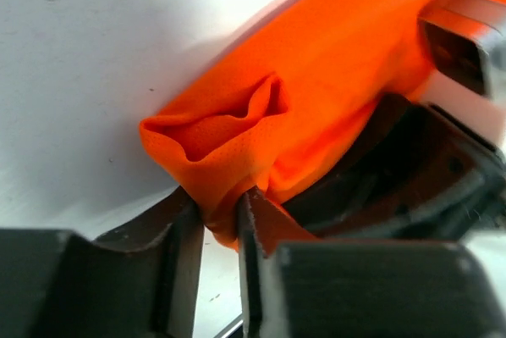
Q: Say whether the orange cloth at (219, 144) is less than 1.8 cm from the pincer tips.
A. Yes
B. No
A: B. No
